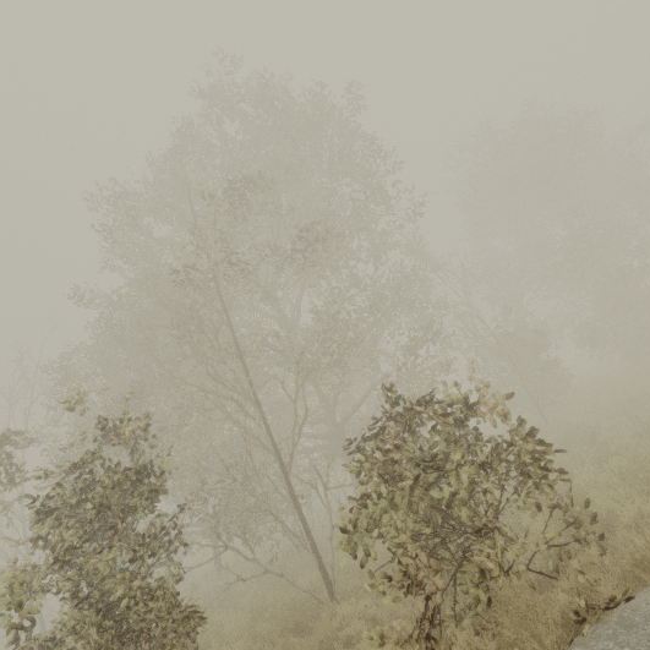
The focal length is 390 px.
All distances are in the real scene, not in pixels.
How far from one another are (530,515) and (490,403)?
5.00 feet

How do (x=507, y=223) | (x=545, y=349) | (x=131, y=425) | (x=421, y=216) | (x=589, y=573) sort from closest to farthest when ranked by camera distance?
(x=589, y=573) → (x=131, y=425) → (x=421, y=216) → (x=545, y=349) → (x=507, y=223)

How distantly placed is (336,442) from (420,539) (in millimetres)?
11524

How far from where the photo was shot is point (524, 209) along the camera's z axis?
1029 inches

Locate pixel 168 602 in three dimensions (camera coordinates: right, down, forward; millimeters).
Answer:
(-1930, 3418, 4944)

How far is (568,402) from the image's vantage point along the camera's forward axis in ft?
66.6

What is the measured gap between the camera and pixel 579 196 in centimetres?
2707

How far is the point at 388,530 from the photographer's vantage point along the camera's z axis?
4.64m

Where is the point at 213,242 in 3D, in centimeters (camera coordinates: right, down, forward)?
(-283, -211, 998)

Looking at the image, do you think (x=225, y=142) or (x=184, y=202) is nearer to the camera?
(x=225, y=142)

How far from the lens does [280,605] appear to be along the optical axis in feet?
29.4

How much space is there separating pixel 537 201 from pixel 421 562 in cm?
2753

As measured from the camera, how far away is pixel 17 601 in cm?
444

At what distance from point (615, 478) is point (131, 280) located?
17.9 metres

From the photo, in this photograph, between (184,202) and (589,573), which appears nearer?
(589,573)

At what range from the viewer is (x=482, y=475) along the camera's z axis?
15.5ft

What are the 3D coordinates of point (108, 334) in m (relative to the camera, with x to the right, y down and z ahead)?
(-8.57, 0.36, 15.66)

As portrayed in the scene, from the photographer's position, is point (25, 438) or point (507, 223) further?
point (507, 223)

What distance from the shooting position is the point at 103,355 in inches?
637

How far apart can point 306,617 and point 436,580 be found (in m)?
4.88

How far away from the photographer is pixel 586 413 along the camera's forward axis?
51.9ft

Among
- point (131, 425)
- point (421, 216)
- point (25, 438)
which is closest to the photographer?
point (131, 425)

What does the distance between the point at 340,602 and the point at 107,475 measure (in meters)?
5.59
